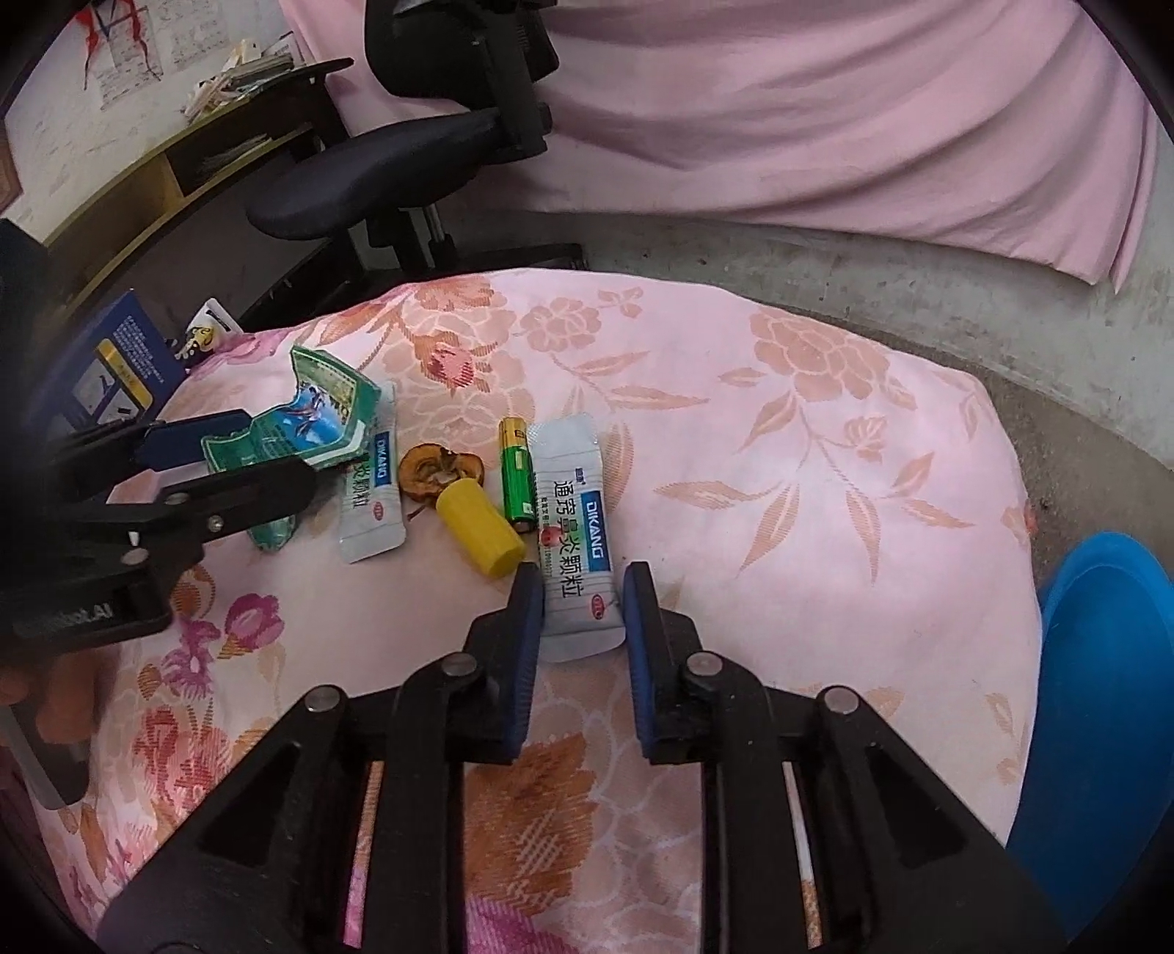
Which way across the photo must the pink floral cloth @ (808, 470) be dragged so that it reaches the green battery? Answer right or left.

left

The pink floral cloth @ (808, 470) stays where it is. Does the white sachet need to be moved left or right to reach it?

right

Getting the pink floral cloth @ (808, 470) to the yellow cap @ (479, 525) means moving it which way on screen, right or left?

left

